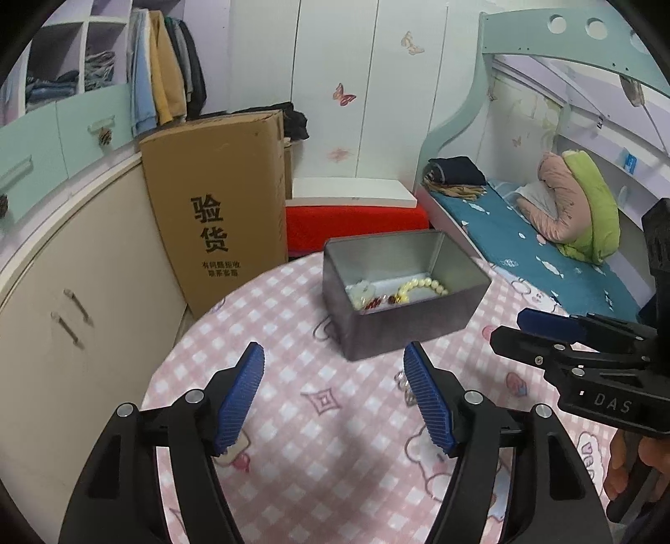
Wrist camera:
Q: Find the distance between the surface at column 356, row 117 and the camera. Round it.
A: around 1.2 m
Q: Find the distance between the surface at column 362, row 343 and the camera. Round it.
A: around 0.2 m
Q: Find the distance between the surface at column 414, row 206 and the camera. Round it.
A: around 1.3 m
Q: Find the distance between the surface at column 428, row 160 and the camera. Round it.
A: around 1.4 m
